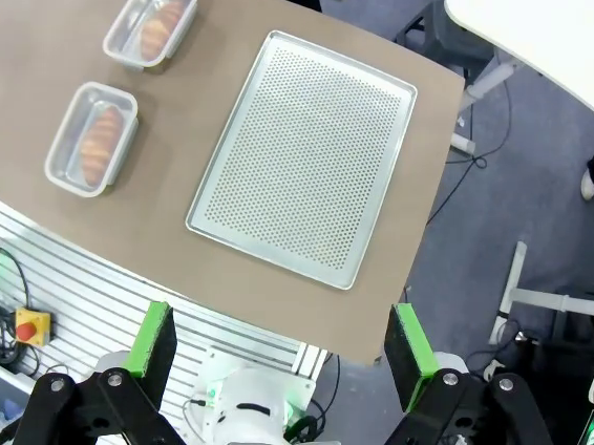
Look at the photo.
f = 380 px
**Question:** Looking at the picture, what's the actual width of the tray? Roughly is fine.
**Answer:** about 31 centimetres

**Question:** How far is the tray from where the picture was taken? Roughly is fine.
**Answer:** about 67 centimetres

